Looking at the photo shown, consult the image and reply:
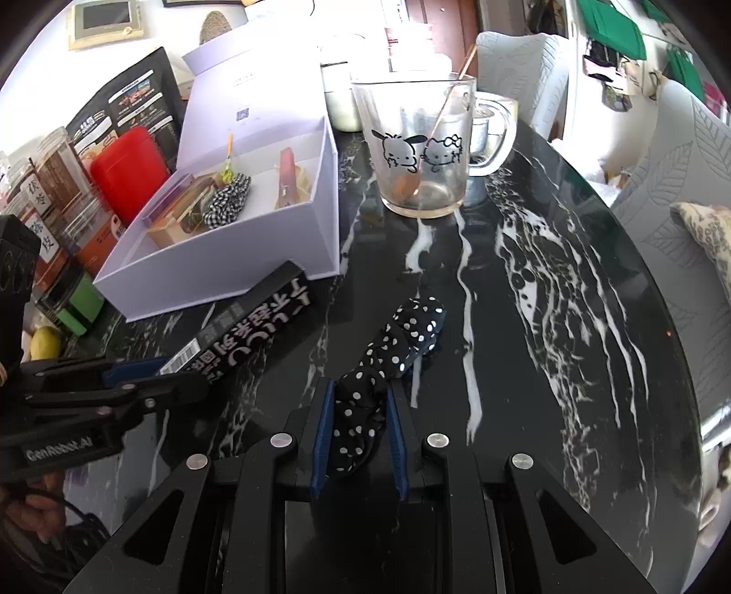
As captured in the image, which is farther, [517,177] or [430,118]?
[517,177]

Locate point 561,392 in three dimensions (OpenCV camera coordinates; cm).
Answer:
(10.4, 4.1, 11.3)

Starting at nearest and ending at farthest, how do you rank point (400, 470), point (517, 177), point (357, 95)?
point (400, 470) → point (357, 95) → point (517, 177)

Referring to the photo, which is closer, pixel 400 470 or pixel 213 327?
pixel 400 470

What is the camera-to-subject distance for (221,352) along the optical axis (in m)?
0.147

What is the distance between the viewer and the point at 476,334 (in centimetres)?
14.3

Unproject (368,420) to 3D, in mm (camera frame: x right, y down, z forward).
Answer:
(4, 48, 118)

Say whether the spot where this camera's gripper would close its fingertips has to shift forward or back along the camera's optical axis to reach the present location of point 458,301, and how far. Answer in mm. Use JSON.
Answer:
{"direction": "forward", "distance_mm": 29}

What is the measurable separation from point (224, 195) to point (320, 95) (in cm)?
17.7

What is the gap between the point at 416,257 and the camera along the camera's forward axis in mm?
185

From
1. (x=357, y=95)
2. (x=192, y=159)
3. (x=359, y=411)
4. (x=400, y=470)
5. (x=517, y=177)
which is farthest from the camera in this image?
(x=192, y=159)

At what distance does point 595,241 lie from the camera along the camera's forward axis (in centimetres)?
16.6

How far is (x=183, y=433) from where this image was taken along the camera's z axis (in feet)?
0.448

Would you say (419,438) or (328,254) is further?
(328,254)

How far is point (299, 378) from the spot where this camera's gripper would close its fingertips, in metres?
0.039

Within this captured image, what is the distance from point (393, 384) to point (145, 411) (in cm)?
12.1

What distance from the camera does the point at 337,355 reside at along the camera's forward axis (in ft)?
0.499

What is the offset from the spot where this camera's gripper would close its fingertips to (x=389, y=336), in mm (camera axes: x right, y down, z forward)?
(12, -25, -4)

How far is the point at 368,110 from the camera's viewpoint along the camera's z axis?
0.476ft

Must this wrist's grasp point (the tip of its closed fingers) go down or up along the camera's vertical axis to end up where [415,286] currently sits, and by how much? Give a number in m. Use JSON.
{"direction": "up", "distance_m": 0.052}

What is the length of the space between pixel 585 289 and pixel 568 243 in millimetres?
47

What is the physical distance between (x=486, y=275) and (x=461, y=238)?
0.126 feet

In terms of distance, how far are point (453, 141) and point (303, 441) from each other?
18.2 cm

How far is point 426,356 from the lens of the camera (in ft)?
0.465

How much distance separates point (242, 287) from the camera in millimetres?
191

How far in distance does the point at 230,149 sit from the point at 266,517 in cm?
37.8

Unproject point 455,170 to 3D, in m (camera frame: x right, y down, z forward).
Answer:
(0.066, -0.098, 0.169)
